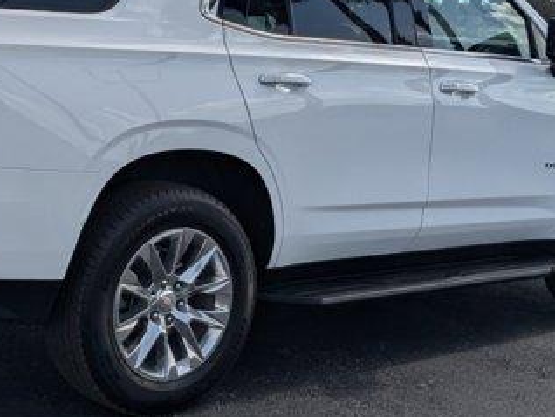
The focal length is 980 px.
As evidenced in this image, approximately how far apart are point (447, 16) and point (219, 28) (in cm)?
147

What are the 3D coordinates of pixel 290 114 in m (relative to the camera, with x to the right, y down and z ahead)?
(0.05, -0.37, 3.85)

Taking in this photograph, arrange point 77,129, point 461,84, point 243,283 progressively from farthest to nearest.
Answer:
point 461,84 → point 243,283 → point 77,129

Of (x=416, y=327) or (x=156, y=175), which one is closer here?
(x=156, y=175)

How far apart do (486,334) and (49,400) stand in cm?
239

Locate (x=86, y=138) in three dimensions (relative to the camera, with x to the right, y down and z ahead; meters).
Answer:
(-0.65, -0.24, 3.25)

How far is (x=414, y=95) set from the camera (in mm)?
4343

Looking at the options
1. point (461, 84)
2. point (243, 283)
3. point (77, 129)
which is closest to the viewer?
point (77, 129)

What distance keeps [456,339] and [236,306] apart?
5.32 ft

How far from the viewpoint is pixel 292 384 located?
13.8 feet

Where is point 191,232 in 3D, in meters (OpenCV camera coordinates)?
(-0.32, 0.09, 3.66)

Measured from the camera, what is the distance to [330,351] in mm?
4703

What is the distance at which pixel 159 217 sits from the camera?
11.5 feet

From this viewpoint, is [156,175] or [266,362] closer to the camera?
[156,175]

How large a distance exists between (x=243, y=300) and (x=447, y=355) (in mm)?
1355

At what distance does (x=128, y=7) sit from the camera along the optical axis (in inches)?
135

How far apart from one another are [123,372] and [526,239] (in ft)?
8.07

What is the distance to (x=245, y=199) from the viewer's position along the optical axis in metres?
3.94

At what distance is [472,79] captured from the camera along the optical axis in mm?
4630

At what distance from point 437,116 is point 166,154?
142 centimetres

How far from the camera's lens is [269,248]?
4023 mm

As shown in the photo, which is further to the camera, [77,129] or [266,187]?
[266,187]

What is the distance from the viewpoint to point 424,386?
14.2 ft
